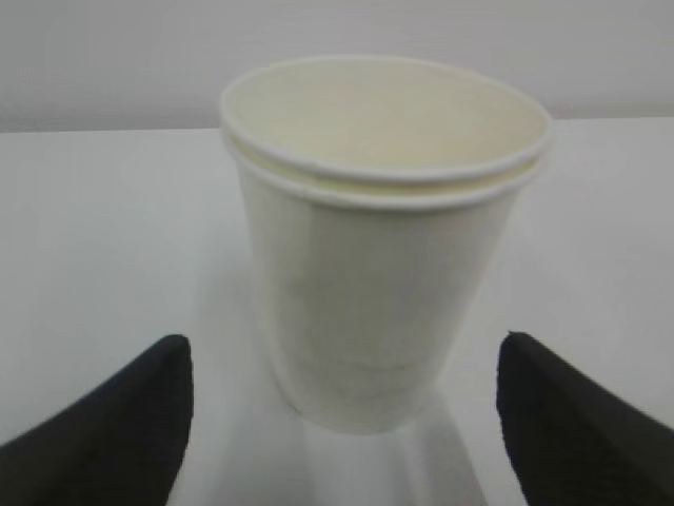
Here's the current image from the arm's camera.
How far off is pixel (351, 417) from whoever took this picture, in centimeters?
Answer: ~14.9 cm.
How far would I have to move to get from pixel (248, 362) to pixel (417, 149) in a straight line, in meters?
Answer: ~0.087 m.
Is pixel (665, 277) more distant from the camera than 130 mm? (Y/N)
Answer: Y.
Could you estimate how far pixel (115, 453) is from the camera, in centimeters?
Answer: ~7.7 cm.
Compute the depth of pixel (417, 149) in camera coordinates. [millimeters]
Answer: ~154 mm.
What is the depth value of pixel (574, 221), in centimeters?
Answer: ~25.6 cm.
